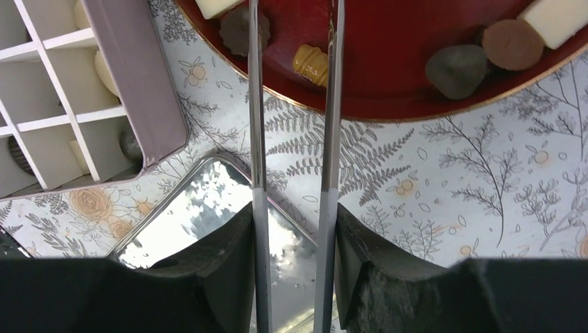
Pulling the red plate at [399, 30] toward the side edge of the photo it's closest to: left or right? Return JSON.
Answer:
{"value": "right"}
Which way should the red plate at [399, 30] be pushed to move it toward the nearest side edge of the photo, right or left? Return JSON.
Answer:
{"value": "right"}
